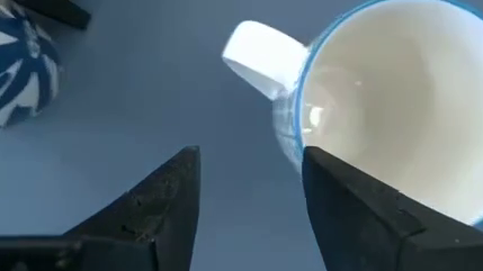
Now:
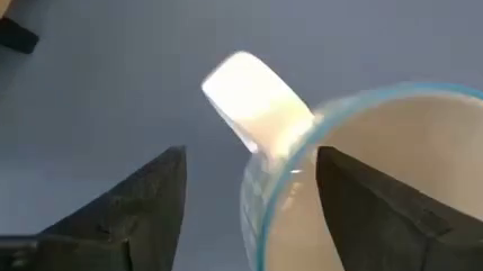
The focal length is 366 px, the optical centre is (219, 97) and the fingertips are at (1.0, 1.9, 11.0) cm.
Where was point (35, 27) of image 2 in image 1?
[88, 7]
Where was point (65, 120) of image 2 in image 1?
[121, 82]
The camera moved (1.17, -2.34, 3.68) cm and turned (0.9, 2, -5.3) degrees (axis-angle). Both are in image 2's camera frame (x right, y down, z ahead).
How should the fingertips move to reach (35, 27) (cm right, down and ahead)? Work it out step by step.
Match in image 1: (88, 7)
Lens distortion: small
With the camera's turn undone = (88, 7) rotated by (-0.9, -2, 5.3) degrees = (83, 0)
Shift in x = 83 - 35 = 48 px
Pixels from centre = 83 - 219 = -136 px
Depth = (focal length × move right - pixels from centre × move ahead) / shift = (366 × 1.17 - (-136) × 3.68) / 48 = (428.22 - (-500.48)) / 48 = 928.7 / 48 = 19.3 cm
Right of the camera = (x - centre x) × depth / focal length = (35 - 219) × 19.3 / 366 = -9.7 cm
Down from the camera = (y - centre y) × depth / focal length = (27 - 97) × 19.3 / 366 = -3.7 cm
Offset = (right, down, depth) - fingertips = (-9.7, -3.7, 19.3) - (1.0, 1.9, 11.0) = (-10.7, -5.6, 8.3) cm
Between the fingers? no
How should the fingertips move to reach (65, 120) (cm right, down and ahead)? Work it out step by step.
Match in image 1: (121, 82)
Lens distortion: small
With the camera's turn undone = (121, 82) rotated by (-0.9, -2, 5.3) degrees = (109, 78)
Shift in x = 109 - 65 = 44 px
Pixels from centre = 109 - 219 = -110 px
Depth = (focal length × move right - pixels from centre × move ahead) / shift = (366 × 1.17 - (-110) × 3.68) / 44 = (428.22 - (-404.8)) / 44 = 833.02 / 44 = 18.9 cm
Right of the camera = (x - centre x) × depth / focal length = (65 - 219) × 18.9 / 366 = -8.0 cm
Down from the camera = (y - centre y) × depth / focal length = (120 - 97) × 18.9 / 366 = 1.2 cm
Offset = (right, down, depth) - fingertips = (-8.0, 1.2, 18.9) - (1.0, 1.9, 11.0) = (-9.0, -0.7, 7.9) cm
Between the fingers? no
